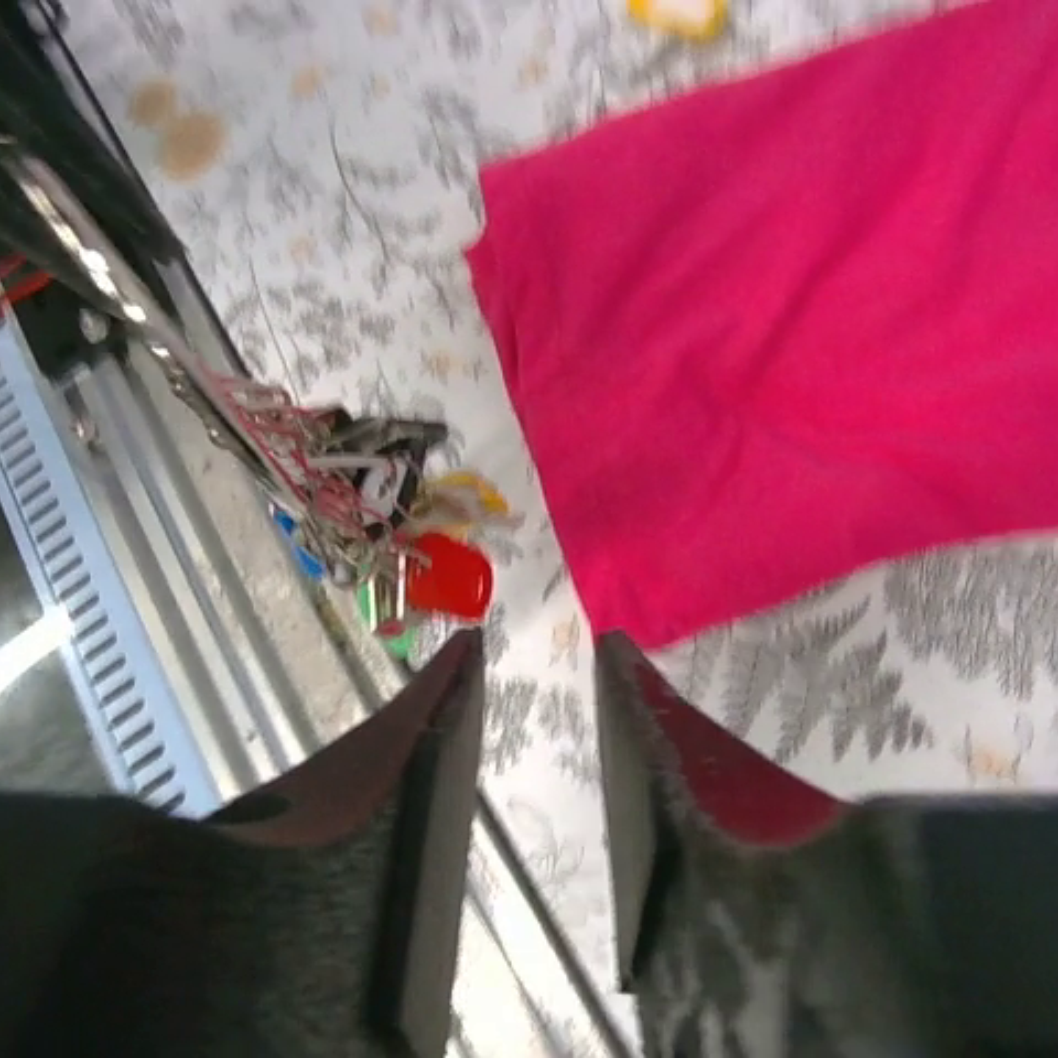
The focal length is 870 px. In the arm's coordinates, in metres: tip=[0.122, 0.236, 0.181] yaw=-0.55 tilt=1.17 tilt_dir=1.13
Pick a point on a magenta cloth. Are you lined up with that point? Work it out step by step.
Magenta cloth: pixel (893, 296)
Spot straight below the gripper: (662, 722)
Gap right in the image ≈ 0.091 m
Gap up in the image ≈ 0.146 m
Image right, in the arm's axes = (cos(yaw), sin(yaw)) = (cos(-0.55), sin(-0.55)) = (0.853, -0.523)
Image up, in the arm's axes = (-sin(yaw), cos(yaw)) = (0.523, 0.853)
Move = gap right · image right + gap up · image up = 0.091 · (0.853, -0.523) + 0.146 · (0.523, 0.853) = (0.154, 0.077) m
Goal = tip + move = (0.122, 0.236) + (0.154, 0.077) = (0.276, 0.313) m
Length of the move = √(0.154² + 0.077²) = 0.172 m
Lined up (within 0.02 m)? 0.172 ≥ 0.02, so no
